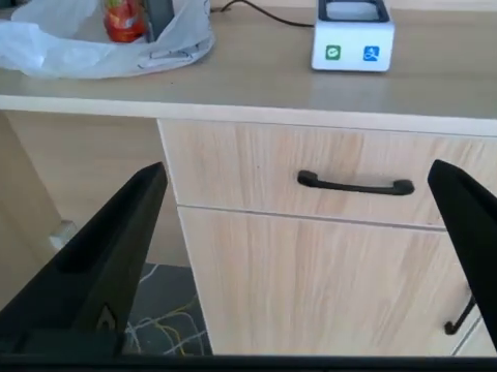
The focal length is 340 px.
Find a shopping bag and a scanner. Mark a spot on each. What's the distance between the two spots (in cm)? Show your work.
Shopping bag: at (68, 47), depth ~ 33.4 cm
Scanner: at (352, 41), depth ~ 39.0 cm
Difference across the image ~ 29.7 cm
Depth difference = 39.0 - 33.4 = 5.6 cm
Total distance = sqrt(difference across the image**2 + depth difference**2) = sqrt(29.7**2 + 5.6**2) = 30.2 cm
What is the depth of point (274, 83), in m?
0.39
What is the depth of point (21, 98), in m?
0.36
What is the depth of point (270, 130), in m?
0.35
